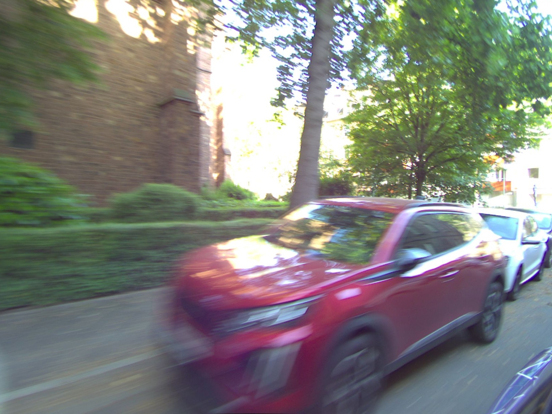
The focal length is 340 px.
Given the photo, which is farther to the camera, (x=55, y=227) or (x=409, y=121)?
(x=409, y=121)

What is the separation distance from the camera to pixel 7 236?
3.93 meters

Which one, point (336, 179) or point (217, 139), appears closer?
point (336, 179)

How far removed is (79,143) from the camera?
11.2m

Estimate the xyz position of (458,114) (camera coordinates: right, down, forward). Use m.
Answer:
(7.04, -3.44, 13.73)

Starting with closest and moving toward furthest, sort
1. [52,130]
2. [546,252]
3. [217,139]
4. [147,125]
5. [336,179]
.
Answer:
[546,252] → [52,130] → [147,125] → [336,179] → [217,139]

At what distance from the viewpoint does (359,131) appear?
1619 centimetres

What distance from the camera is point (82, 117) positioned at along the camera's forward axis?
11.2m

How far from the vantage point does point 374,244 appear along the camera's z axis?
16.2 ft

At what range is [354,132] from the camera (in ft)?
54.2

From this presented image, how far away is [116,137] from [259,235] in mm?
10351

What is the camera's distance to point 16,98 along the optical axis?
513 centimetres

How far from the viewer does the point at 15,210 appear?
15.1ft

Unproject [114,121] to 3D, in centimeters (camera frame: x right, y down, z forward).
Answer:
(-584, -298, 1196)

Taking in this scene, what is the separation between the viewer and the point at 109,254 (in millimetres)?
4734

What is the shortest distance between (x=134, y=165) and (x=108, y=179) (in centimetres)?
107

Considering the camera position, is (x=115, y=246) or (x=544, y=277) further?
(x=544, y=277)

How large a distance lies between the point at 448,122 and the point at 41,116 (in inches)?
639

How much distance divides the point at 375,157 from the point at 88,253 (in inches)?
604

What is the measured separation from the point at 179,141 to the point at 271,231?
386 inches

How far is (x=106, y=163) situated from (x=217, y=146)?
15.1 m

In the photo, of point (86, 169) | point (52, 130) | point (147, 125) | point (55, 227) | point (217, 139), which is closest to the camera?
point (55, 227)

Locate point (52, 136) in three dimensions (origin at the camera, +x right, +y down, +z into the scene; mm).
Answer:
(-7233, -2215, 10618)
